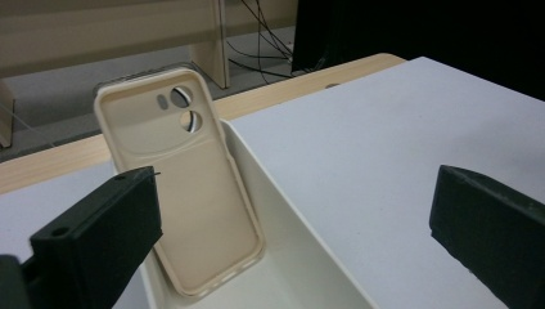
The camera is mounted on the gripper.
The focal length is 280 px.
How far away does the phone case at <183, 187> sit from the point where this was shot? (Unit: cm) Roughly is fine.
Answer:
22
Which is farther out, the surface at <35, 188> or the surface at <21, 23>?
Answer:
surface at <21, 23>
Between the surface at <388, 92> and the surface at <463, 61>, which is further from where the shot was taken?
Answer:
surface at <463, 61>
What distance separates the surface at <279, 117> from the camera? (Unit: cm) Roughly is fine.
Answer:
42
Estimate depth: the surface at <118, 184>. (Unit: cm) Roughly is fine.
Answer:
7
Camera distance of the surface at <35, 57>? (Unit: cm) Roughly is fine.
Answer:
126
